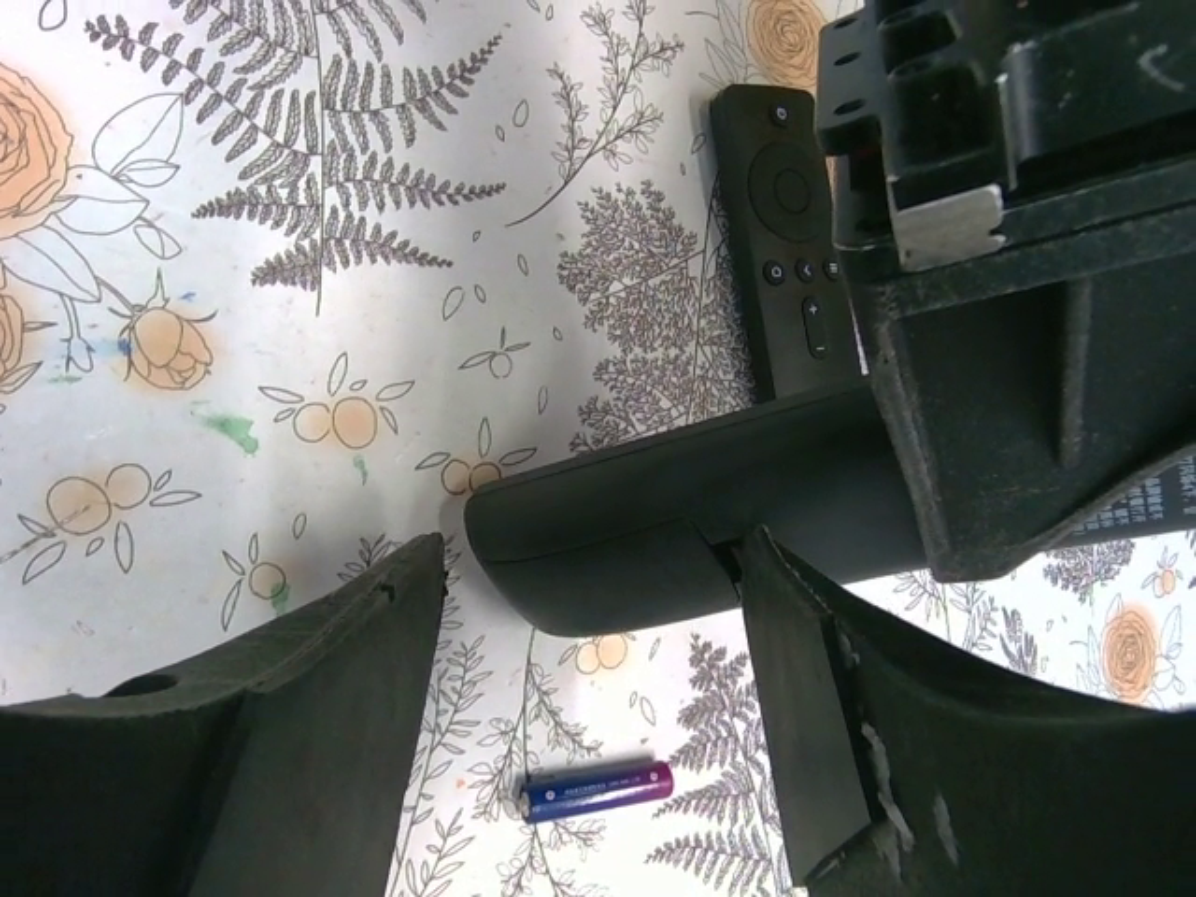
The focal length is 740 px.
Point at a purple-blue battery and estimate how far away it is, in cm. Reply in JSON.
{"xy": [600, 789], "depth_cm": 19.6}
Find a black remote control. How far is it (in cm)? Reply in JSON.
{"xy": [774, 187], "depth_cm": 22.7}
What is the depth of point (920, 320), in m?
0.090
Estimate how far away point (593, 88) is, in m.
0.217
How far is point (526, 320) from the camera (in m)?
0.204
